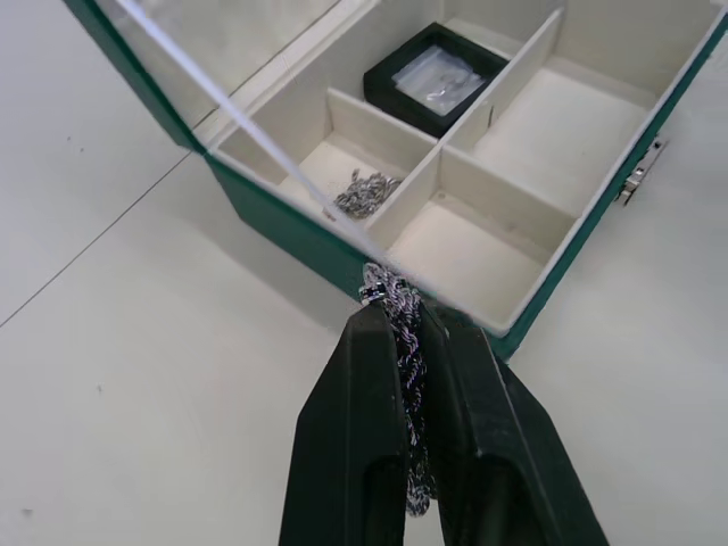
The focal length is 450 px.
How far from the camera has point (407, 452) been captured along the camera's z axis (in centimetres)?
6.1

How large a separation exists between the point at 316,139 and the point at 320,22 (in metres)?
0.068

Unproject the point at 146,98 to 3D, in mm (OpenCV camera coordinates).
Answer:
(-101, -80, 204)

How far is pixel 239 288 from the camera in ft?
0.846

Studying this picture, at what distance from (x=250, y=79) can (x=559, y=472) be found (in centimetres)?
25.0

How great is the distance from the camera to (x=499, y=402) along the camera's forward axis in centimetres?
6.5

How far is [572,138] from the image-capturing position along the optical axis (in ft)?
0.896

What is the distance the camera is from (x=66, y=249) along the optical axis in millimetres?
289

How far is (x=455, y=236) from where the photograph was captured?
0.251 m

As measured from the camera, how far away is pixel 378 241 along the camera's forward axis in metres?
0.236

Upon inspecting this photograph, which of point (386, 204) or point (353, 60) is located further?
point (353, 60)

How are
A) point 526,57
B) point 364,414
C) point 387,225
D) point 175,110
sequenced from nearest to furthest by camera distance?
point 364,414 < point 175,110 < point 387,225 < point 526,57

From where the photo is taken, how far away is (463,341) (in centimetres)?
7.5

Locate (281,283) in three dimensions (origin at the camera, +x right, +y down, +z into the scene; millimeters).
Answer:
(-47, 6, 255)

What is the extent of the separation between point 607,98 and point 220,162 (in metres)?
0.241

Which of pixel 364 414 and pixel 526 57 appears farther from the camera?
pixel 526 57

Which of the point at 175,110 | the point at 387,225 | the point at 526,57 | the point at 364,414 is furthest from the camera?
the point at 526,57

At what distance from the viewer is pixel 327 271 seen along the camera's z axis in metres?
0.231

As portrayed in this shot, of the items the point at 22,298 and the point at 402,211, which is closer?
the point at 402,211

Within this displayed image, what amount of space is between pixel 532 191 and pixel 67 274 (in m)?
0.280

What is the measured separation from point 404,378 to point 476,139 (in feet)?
0.732

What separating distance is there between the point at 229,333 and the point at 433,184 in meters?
0.140

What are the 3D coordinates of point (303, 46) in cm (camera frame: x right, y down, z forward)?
(-3.6, -13.3, 26.0)
